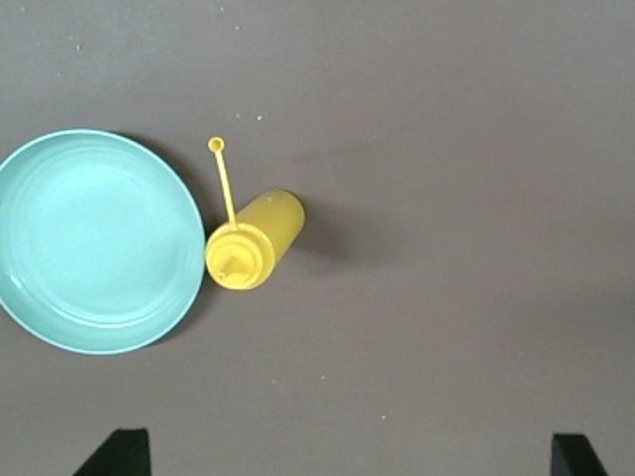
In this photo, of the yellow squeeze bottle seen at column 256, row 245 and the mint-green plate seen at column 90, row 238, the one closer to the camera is the yellow squeeze bottle.
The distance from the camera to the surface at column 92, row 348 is 25.2 inches.
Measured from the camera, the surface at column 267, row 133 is 23.4 inches away.
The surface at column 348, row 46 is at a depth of 22.4 inches.
